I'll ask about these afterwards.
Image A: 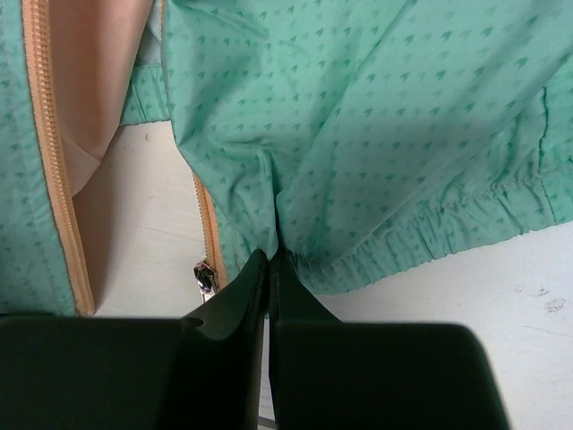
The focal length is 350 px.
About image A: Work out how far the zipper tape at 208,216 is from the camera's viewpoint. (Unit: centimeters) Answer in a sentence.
The distance from the camera to the zipper tape at 208,216 is 14.5 cm.
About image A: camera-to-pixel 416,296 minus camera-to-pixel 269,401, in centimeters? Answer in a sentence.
The distance from the camera to pixel 416,296 exceeds that to pixel 269,401 by 8.1 cm.
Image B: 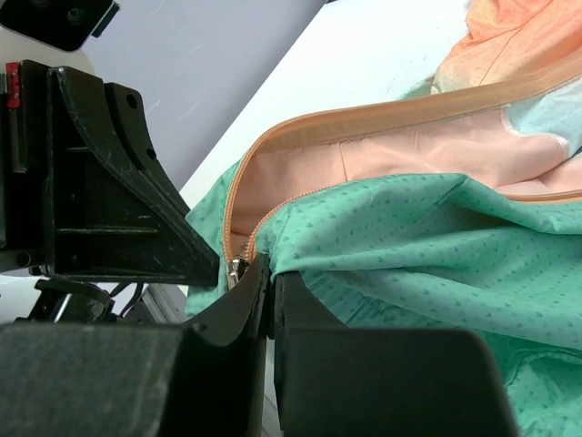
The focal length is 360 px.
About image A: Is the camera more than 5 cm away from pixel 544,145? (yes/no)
Yes.
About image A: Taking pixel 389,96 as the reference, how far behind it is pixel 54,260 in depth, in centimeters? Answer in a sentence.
Pixel 54,260 is farther from the camera than pixel 389,96 by 2.4 cm.
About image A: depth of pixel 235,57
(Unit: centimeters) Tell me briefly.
By my estimate, pixel 235,57 is 12.3 cm from the camera.
